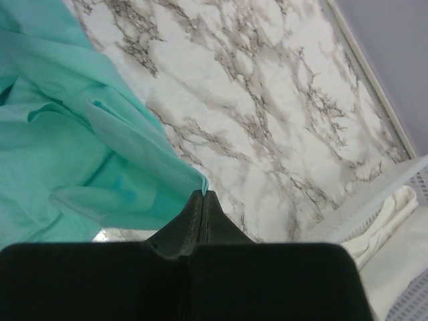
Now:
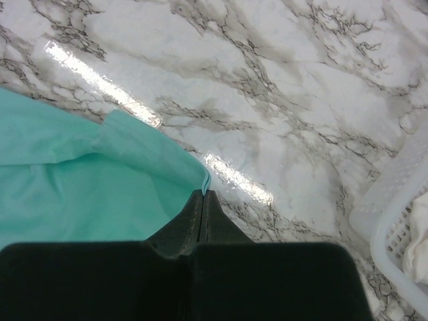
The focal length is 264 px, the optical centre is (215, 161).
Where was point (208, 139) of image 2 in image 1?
[213, 159]
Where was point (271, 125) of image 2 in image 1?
[260, 162]
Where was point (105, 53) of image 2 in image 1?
[157, 71]
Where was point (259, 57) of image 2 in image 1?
[266, 111]
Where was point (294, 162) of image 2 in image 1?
[268, 194]
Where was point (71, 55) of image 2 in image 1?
[131, 65]
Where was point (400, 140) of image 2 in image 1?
[342, 198]
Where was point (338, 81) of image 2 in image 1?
[313, 144]
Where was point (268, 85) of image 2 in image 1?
[266, 133]
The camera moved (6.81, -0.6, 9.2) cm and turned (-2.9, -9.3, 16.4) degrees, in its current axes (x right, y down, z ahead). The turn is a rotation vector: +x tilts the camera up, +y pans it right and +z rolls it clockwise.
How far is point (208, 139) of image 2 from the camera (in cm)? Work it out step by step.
Same point in image 1: (213, 159)
Lens distortion: small
Corrected for the turn = (213, 159) rotated by (2.9, 9.3, -16.4) degrees = (253, 140)
Parallax in x = 253 - 208 = 45 px
Pixels from centre = 253 - 215 = 38 px
Depth = (focal length × move right - pixels from centre × move ahead) / parallax = (264 × 6.81 - 38 × 9.2) / 45 = (1797.84 - 349.6) / 45 = 1448.24 / 45 = 32.2 cm
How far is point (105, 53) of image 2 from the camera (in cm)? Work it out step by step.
Same point in image 1: (157, 71)
Lens distortion: small
Corrected for the turn = (157, 71) rotated by (2.9, 9.3, -16.4) degrees = (175, 73)
Parallax in x = 175 - 105 = 70 px
Pixels from centre = 175 - 215 = -40 px
Depth = (focal length × move right - pixels from centre × move ahead) / parallax = (264 × 6.81 - (-40) × 9.2) / 70 = (1797.84 - (-368)) / 70 = 2165.84 / 70 = 30.9 cm
